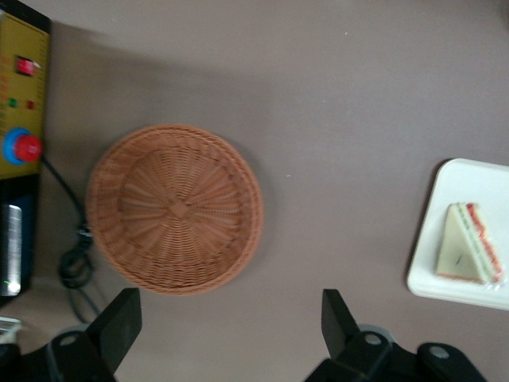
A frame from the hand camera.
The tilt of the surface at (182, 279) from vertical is 41°.
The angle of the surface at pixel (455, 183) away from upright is 89°.
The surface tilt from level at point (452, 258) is 13°.
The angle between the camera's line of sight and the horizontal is 80°.
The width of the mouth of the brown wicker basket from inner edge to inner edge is 10.8 inches.
